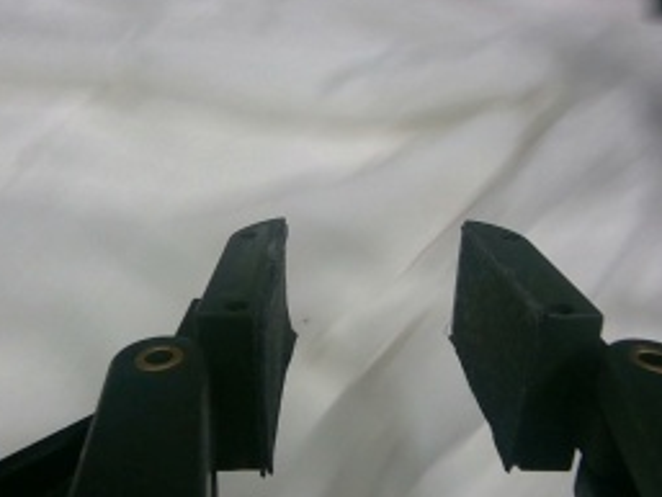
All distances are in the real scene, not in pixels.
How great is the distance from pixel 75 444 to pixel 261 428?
0.03 meters

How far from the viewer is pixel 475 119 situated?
0.963 ft

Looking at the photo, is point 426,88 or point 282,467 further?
point 426,88

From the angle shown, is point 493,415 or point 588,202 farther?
point 588,202

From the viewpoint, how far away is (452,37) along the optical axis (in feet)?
1.10

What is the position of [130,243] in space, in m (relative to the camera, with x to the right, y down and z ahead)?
(-0.084, -0.002, 0.232)

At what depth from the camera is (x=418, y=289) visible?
23.1 centimetres

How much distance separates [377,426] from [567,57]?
9.92 inches

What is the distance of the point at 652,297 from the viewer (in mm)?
232

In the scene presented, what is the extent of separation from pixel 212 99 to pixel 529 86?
0.572 ft

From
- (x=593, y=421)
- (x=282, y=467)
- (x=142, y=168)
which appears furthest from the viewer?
(x=142, y=168)

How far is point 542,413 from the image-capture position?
0.08m

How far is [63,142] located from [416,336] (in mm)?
186

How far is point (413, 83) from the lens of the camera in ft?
1.01

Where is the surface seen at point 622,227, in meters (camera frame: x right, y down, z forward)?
(0.131, -0.009, 0.253)

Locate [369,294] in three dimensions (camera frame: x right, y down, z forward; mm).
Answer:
(16, 19, 228)

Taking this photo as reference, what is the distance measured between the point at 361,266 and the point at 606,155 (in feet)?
0.47

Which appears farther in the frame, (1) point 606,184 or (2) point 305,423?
(1) point 606,184

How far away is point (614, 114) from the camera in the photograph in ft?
0.99

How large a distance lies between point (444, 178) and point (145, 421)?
225 mm

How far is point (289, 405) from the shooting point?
19.9 centimetres

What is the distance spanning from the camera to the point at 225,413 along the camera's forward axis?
0.264 feet

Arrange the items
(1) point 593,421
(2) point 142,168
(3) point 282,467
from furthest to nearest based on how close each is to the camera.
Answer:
1. (2) point 142,168
2. (3) point 282,467
3. (1) point 593,421
